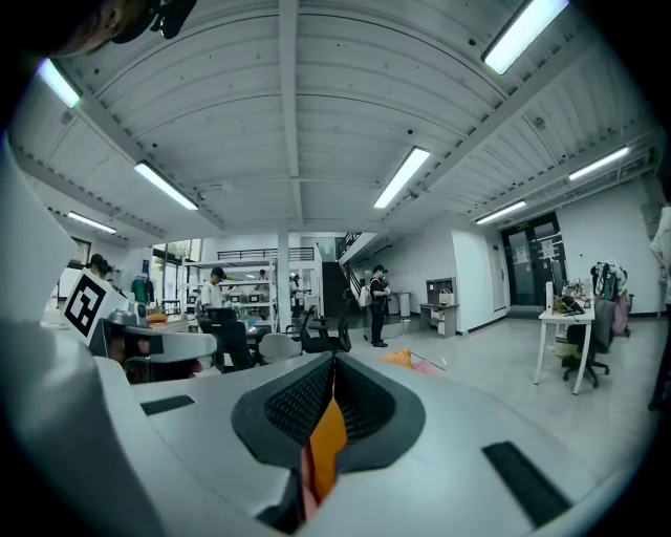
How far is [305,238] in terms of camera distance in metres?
5.614

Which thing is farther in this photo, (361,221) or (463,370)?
(361,221)

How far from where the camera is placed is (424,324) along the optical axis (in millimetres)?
3750

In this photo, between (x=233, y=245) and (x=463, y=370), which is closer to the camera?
(x=463, y=370)

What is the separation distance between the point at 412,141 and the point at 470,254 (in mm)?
3058

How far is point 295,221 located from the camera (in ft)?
11.336

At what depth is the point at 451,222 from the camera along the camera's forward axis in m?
3.142

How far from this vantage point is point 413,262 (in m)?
4.373

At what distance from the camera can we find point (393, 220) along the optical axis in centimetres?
335.0

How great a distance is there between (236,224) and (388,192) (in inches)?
130.53

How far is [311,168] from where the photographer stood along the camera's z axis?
1.955 metres

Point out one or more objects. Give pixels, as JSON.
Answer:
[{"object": "orange pillow", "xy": [325, 452]}]

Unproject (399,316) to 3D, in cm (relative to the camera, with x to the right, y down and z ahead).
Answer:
(197.3, 126.8, 458.8)

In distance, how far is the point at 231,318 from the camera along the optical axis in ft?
4.382

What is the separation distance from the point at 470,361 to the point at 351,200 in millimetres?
3397

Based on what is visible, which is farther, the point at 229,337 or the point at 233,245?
the point at 233,245

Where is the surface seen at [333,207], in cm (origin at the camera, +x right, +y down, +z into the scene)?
(-3.7, -138.6, 308.1)

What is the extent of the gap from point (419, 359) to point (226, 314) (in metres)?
2.794
